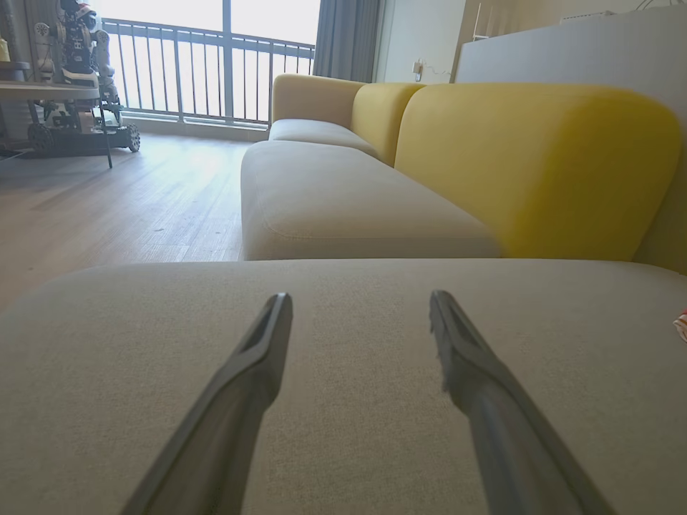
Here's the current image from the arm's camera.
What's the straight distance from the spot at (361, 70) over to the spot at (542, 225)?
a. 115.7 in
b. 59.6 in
a

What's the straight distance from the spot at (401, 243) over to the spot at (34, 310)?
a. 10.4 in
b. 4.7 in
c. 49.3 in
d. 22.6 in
d

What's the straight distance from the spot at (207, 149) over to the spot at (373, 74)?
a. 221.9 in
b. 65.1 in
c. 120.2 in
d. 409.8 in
b

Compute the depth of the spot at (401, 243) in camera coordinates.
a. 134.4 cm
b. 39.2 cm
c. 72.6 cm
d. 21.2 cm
c

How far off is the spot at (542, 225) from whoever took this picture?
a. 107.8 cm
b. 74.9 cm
b

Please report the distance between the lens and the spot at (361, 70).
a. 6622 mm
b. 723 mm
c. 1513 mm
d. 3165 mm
d

